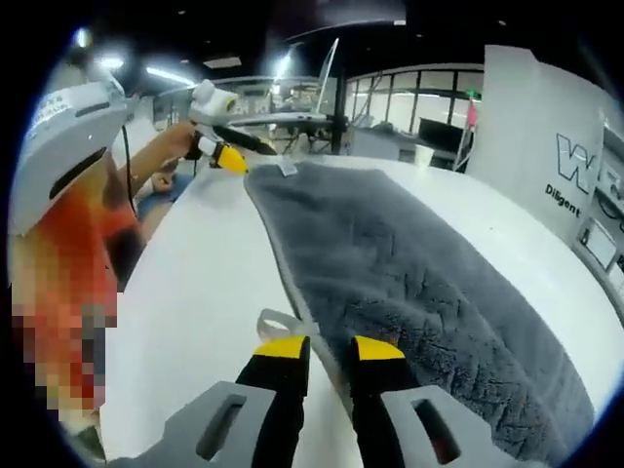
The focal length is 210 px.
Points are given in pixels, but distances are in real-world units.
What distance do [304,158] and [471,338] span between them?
0.591 meters

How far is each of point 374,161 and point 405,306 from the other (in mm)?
602

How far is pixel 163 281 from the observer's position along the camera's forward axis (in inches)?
6.15

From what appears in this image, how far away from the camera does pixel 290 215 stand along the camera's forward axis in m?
0.264

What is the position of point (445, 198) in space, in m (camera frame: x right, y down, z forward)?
(0.297, -0.107, 0.431)

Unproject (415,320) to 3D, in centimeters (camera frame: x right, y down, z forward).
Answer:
(7.3, 6.1, 14.2)

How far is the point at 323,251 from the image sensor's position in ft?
0.694

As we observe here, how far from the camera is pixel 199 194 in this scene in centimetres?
32.1

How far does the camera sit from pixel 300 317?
0.480 feet

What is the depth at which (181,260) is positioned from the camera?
183 mm

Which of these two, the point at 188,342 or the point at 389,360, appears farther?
the point at 188,342

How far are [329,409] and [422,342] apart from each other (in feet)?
0.265

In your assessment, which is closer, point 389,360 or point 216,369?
point 389,360

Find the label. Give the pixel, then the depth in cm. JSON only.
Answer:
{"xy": [288, 168], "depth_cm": 40.9}

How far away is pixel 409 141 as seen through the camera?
207.1cm

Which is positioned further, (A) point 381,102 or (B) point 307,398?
(A) point 381,102

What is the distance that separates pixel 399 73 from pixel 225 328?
5.567 m

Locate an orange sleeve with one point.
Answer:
[67, 243]

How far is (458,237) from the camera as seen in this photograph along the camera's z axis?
0.884 feet

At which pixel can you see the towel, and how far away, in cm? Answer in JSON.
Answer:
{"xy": [409, 272], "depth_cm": 19.5}
